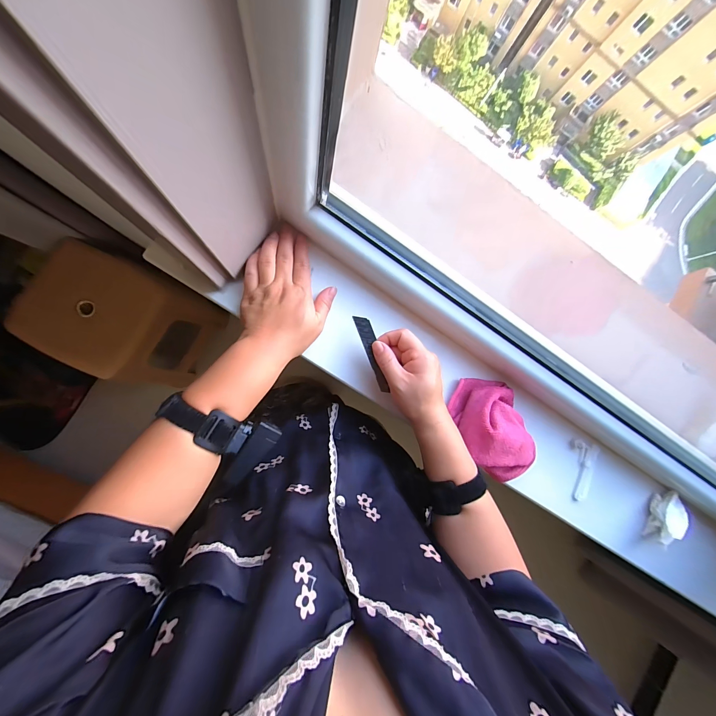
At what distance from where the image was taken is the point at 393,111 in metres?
0.450

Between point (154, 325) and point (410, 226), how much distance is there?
73.2 cm

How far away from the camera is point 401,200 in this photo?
413 mm

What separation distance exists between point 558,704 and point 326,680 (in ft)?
0.535

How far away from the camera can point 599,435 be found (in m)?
0.430

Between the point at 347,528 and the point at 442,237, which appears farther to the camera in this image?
the point at 442,237

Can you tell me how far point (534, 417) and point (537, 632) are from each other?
0.917 feet

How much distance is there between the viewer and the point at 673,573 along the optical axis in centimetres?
90.3

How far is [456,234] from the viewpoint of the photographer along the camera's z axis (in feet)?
1.401

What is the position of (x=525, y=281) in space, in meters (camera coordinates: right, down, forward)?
(0.227, -0.103, 0.418)

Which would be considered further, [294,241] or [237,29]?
[294,241]

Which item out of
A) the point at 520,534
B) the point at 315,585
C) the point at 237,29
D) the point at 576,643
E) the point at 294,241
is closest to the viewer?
the point at 237,29

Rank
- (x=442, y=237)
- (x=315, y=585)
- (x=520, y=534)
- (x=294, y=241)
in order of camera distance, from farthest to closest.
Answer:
(x=520, y=534)
(x=442, y=237)
(x=294, y=241)
(x=315, y=585)

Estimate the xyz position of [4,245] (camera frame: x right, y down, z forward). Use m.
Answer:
(-1.143, -0.364, 0.998)

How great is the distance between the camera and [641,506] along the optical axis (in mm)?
474

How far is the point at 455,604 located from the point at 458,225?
0.416 meters

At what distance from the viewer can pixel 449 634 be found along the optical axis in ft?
0.671

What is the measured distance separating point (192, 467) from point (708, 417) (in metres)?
0.715

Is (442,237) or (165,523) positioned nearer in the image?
(165,523)

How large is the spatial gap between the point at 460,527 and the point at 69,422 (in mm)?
1453

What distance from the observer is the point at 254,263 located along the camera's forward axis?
35.3 cm

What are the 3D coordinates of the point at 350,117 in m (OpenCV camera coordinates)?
(-0.010, -0.330, 0.423)

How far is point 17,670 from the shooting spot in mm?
158
